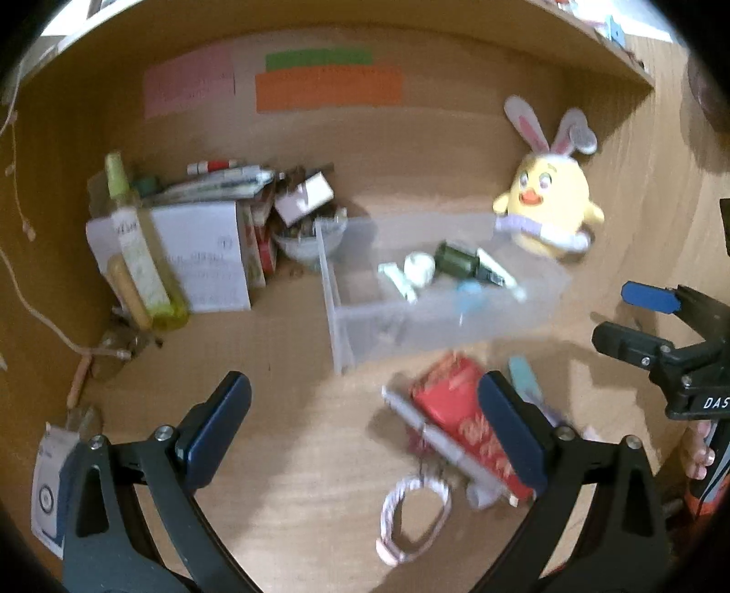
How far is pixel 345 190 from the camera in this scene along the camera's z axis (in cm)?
41.2

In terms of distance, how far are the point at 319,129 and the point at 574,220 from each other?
1.309 feet

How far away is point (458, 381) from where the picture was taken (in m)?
0.202

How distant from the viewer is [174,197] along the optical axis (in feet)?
0.830

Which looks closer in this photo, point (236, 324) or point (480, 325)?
point (480, 325)

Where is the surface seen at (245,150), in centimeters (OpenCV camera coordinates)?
(-17.1, -20.8, 33.7)

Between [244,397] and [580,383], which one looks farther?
[580,383]

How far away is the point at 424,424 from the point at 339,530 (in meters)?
0.101

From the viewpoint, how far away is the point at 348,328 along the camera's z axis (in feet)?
0.693

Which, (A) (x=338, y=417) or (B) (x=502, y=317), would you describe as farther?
(B) (x=502, y=317)

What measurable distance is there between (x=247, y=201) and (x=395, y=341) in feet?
0.710

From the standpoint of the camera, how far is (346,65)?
29.0cm

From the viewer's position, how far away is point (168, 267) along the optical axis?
265mm

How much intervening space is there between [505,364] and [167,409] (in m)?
0.336

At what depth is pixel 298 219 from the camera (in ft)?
1.141

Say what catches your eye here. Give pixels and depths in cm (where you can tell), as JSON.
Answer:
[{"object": "string bracelet", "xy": [413, 515]}, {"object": "clear plastic bin", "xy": [337, 319]}, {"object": "white box", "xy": [200, 255], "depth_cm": 26.8}, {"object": "pen", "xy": [434, 438], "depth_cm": 17.9}, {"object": "red packet", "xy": [461, 410], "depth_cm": 18.7}, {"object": "yellow-green bottle", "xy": [136, 255], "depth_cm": 21.7}]

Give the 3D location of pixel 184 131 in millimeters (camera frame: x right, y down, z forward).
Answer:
(-260, -237, 290)

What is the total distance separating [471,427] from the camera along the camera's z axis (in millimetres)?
179
